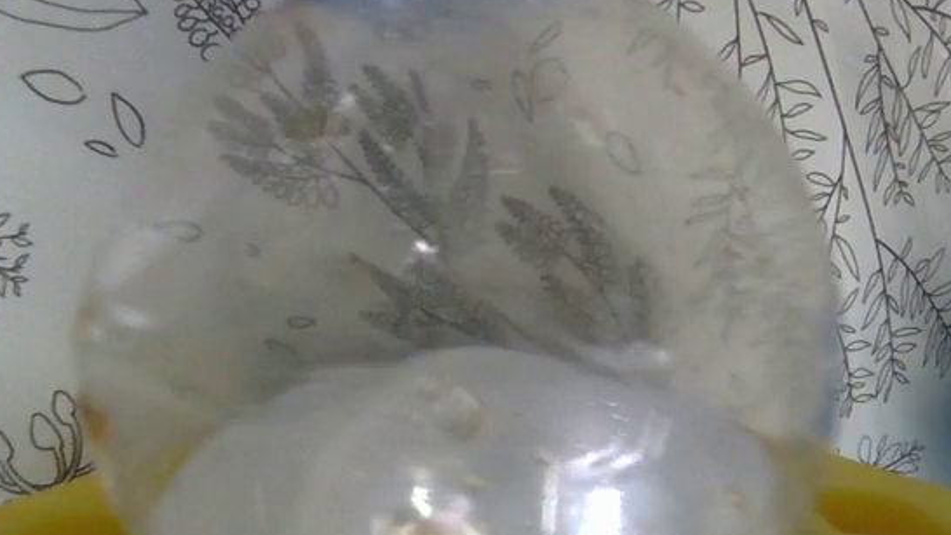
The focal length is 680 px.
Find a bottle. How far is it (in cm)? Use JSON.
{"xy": [455, 330], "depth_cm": 8.1}
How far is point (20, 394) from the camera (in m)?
0.085
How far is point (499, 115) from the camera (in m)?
0.081
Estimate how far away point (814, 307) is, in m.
0.111
